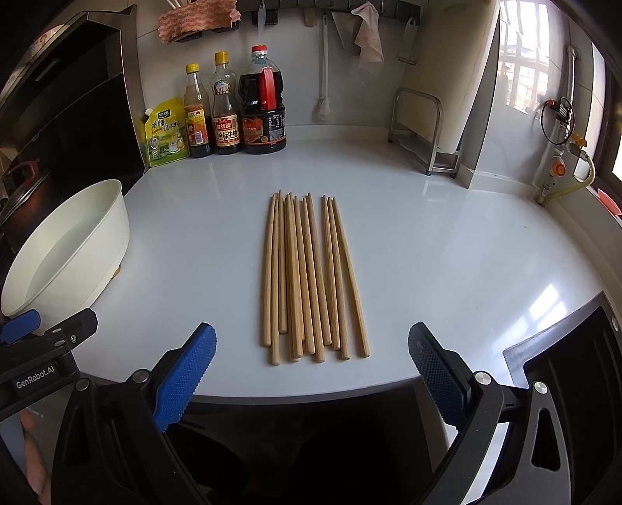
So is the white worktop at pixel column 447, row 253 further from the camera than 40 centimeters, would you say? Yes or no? No
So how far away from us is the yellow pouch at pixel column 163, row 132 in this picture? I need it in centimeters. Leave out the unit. 46.6
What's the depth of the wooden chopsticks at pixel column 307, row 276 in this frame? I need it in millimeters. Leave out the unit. 240
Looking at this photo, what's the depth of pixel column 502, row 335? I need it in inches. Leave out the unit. 7.4
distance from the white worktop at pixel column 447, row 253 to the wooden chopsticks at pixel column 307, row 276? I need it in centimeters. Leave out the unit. 18.3
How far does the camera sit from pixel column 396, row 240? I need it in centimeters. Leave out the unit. 28.6
